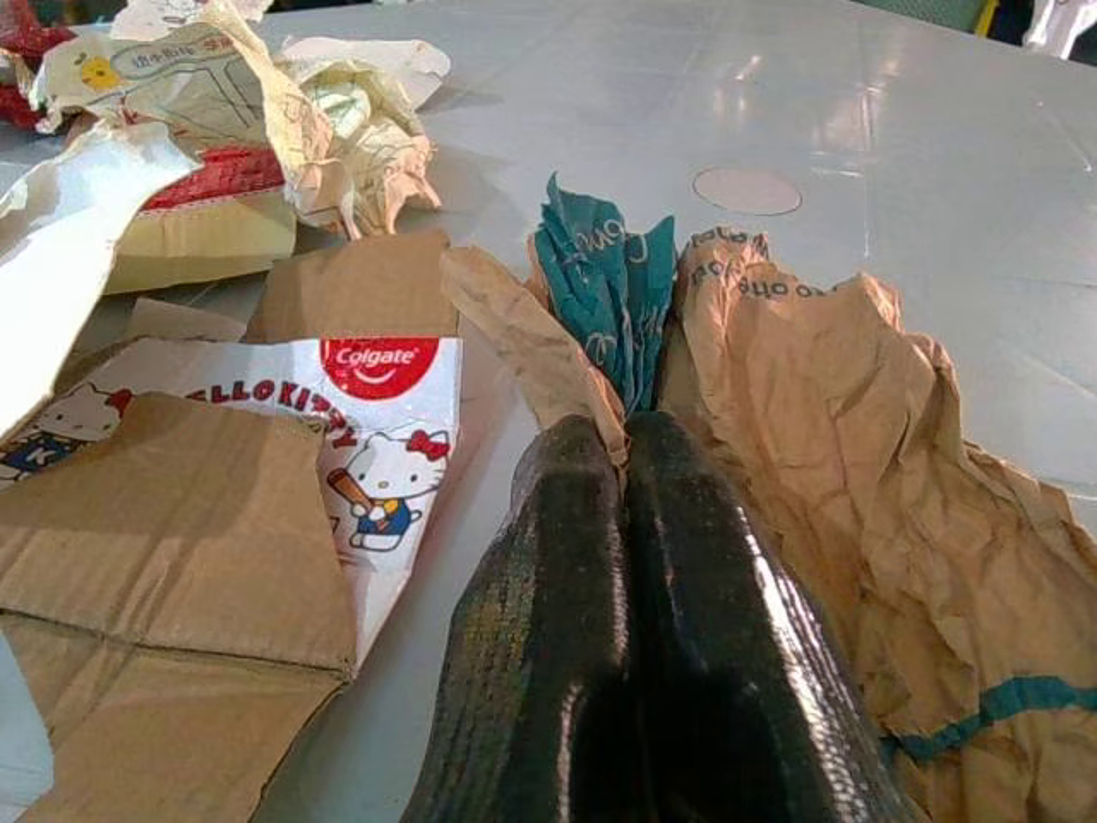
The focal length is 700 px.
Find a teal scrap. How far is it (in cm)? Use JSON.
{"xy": [604, 266], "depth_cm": 11.7}
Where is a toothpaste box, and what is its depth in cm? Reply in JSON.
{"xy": [369, 414], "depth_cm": 16.9}
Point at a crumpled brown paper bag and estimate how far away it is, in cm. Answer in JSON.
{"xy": [823, 414], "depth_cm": 10.7}
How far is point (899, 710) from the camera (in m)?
0.082
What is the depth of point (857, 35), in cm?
50.8
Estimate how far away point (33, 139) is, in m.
0.310
